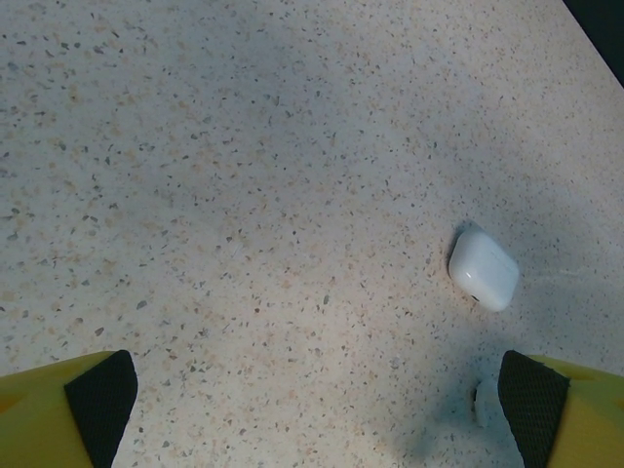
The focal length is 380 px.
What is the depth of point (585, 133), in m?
0.395
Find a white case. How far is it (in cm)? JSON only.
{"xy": [483, 270], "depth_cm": 25.4}
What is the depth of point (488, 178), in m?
0.301
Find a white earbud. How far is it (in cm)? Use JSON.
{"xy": [485, 402], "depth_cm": 26.7}
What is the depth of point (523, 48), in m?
0.349
